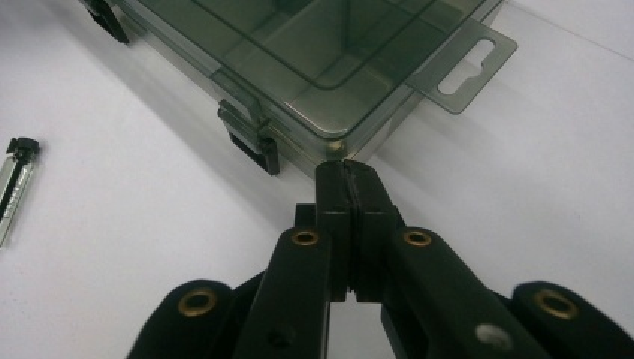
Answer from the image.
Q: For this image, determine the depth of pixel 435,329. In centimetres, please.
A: It's roughly 5.2 centimetres from the lens.
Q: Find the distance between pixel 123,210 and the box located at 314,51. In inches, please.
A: Close to 4.2 inches.
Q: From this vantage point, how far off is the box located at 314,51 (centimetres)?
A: Maybe 11.0 centimetres.
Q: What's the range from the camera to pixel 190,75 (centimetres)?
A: The camera is 16.0 centimetres from pixel 190,75.
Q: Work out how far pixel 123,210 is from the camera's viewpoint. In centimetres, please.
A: The depth is 14.2 centimetres.
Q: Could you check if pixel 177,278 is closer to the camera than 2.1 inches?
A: Nope
